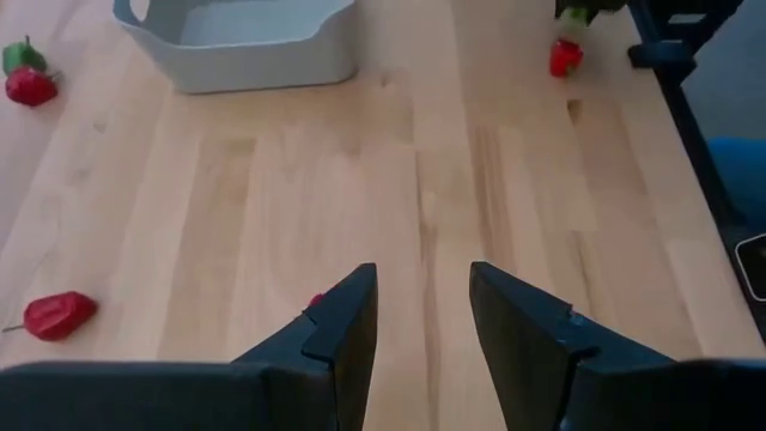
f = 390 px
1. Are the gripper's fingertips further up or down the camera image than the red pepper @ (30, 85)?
Down
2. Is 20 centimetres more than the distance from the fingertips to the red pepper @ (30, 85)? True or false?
False
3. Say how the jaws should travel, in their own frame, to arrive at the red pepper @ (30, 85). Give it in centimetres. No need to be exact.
33 centimetres left, then 5 centimetres up, then 27 centimetres forward
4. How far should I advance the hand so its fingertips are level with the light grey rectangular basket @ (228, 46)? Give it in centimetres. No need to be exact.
Approx. 24 centimetres
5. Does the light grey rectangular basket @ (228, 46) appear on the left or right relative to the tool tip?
Left
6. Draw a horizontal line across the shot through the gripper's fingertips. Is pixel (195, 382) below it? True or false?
True
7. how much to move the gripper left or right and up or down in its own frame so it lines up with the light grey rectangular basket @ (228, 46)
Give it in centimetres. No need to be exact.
14 centimetres left, then 8 centimetres up
